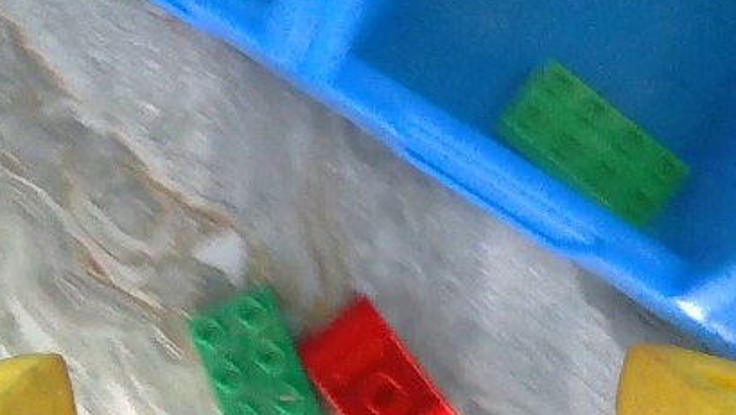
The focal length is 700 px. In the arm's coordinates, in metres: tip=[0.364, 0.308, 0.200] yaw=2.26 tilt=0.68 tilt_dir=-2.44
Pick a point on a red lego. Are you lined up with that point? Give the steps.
Red lego: at (356, 360)
Spot straight below the gripper: (349, 326)
Error right in the image ≈ 0.002 m
Error up in the image ≈ -0.011 m
Image right, in the arm's axes = (cos(yaw), sin(yaw)) = (cos(2.26), sin(2.26)) = (-0.636, 0.772)
Image up, in the arm's axes = (-sin(yaw), cos(yaw)) = (-0.772, -0.636)
Move = error right * image right + error up * image up = 0.002 * (-0.636, 0.772) + (-0.011) * (-0.772, -0.636) = (0.007, 0.009) m
New position = tip + move = (0.364, 0.308) + (0.007, 0.009) = (0.371, 0.317) m
Distance to move = sqrt(0.007^2 + 0.009^2) = 0.011 m
Lined up (within 0.02 m)? 0.011 < 0.02, so yes
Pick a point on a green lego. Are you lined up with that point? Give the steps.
Green lego: at (262, 388)
Spot straight below the gripper: (349, 326)
Error right in the image ≈ -0.031 m
Error up in the image ≈ -0.020 m
Image right, in the arm's axes = (cos(yaw), sin(yaw)) = (cos(2.26), sin(2.26)) = (-0.636, 0.772)
Image up, in the arm's axes = (-sin(yaw), cos(yaw)) = (-0.772, -0.636)
Move = error right * image right + error up * image up = -0.031 * (-0.636, 0.772) + (-0.020) * (-0.772, -0.636) = (0.035, -0.011) m
New position = tip + move = (0.364, 0.308) + (0.035, -0.011) = (0.399, 0.297) m
Distance to move = sqrt(0.035^2 + (-0.011)^2) = 0.037 m
Lined up (within 0.02 m)? 0.037 >= 0.02, so no
